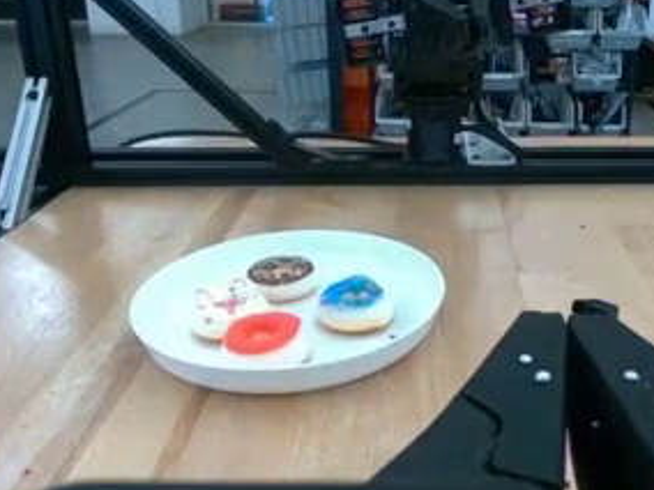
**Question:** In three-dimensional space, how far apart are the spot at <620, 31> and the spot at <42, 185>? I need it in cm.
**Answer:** About 194.3 cm

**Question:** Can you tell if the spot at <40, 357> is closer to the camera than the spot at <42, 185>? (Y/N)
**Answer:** Y

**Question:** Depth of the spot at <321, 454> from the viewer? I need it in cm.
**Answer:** About 37.3 cm

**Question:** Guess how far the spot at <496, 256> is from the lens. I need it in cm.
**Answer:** About 57.0 cm

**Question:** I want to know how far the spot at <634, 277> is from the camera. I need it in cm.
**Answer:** About 51.5 cm

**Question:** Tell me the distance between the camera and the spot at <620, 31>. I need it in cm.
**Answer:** About 219.2 cm

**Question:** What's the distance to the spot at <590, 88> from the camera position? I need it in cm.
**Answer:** About 224.2 cm

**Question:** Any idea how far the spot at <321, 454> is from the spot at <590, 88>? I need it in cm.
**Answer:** About 213.1 cm

